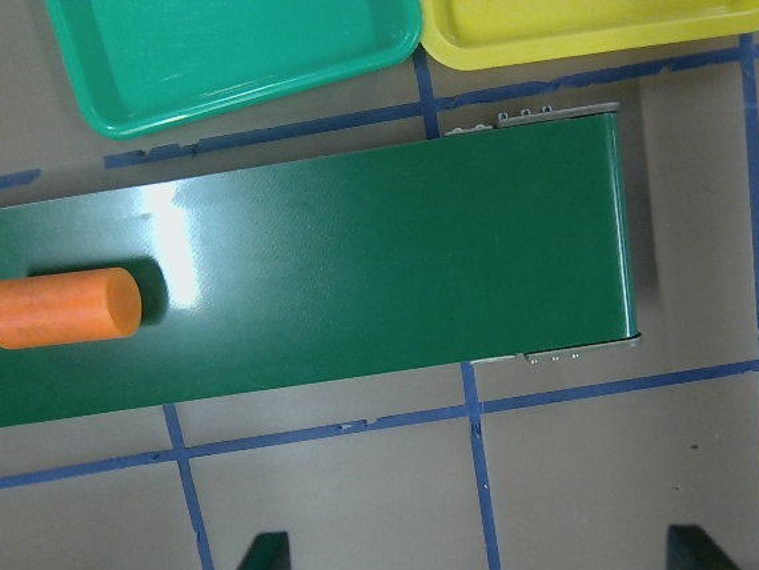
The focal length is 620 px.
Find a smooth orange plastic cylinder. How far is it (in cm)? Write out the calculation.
Location: (84, 305)
Endpoints: (65, 273), (72, 343)
Apparent span = sqrt((72 - 65)^2 + (343 - 273)^2) = 70 px
Physical span ≈ 4.5 cm
Depth = focal length * physical span / apparent span = 620 * 4.5 / 70 = 39.9 cm
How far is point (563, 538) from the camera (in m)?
0.525
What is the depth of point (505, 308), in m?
0.413
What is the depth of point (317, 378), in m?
0.422
